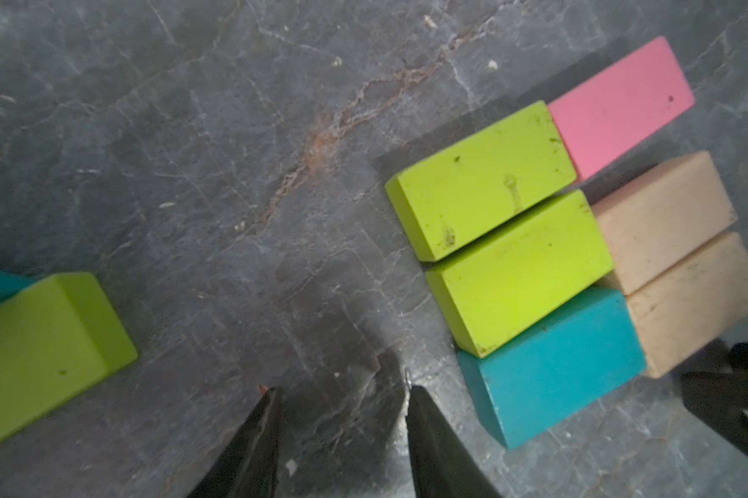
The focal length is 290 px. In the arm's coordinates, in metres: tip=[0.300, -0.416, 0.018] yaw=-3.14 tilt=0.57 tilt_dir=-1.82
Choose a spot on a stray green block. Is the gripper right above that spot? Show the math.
Stray green block: pixel (454, 195)
Spot straight below the gripper: (341, 403)
Gap right in the image ≈ 0.035 m
Gap up in the image ≈ 0.065 m
Image right, in the arm's axes = (cos(yaw), sin(yaw)) = (cos(-3.14), sin(-3.14)) = (-1.000, -0.002)
Image up, in the arm's axes = (-sin(yaw), cos(yaw)) = (0.002, -1.000)
Move = gap right · image right + gap up · image up = 0.035 · (-1.000, -0.002) + 0.065 · (0.002, -1.000) = (-0.035, -0.065) m
New position = tip + move = (0.300, -0.416) + (-0.035, -0.065) = (0.265, -0.481) m
Distance to move = √((-0.035)² + (-0.065)²) = 0.074 m
Lined up (within 0.02 m)? 0.074 ≥ 0.02, so no
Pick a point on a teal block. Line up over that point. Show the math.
Teal block: pixel (576, 355)
Spot straight below the gripper: (341, 403)
Gap right in the image ≈ 0.079 m
Gap up in the image ≈ 0.015 m
Image right, in the arm's axes = (cos(yaw), sin(yaw)) = (cos(-3.14), sin(-3.14)) = (-1.000, -0.002)
Image up, in the arm's axes = (-sin(yaw), cos(yaw)) = (0.002, -1.000)
Move = gap right · image right + gap up · image up = 0.079 · (-1.000, -0.002) + 0.015 · (0.002, -1.000) = (-0.079, -0.015) m
New position = tip + move = (0.300, -0.416) + (-0.079, -0.015) = (0.221, -0.431) m
Distance to move = √((-0.079)² + (-0.015)²) = 0.080 m
Already lined up (within 0.02 m)? 0.080 ≥ 0.02, so no
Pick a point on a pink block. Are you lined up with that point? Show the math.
Pink block: pixel (635, 96)
Spot straight below the gripper: (341, 403)
Gap right in the image ≈ 0.109 m
Gap up in the image ≈ 0.103 m
Image right, in the arm's axes = (cos(yaw), sin(yaw)) = (cos(-3.14), sin(-3.14)) = (-1.000, -0.002)
Image up, in the arm's axes = (-sin(yaw), cos(yaw)) = (0.002, -1.000)
Move = gap right · image right + gap up · image up = 0.109 · (-1.000, -0.002) + 0.103 · (0.002, -1.000) = (-0.109, -0.103) m
New position = tip + move = (0.300, -0.416) + (-0.109, -0.103) = (0.191, -0.519) m
Distance to move = √((-0.109)² + (-0.103)²) = 0.150 m
Lined up (within 0.02 m)? 0.150 ≥ 0.02, so no
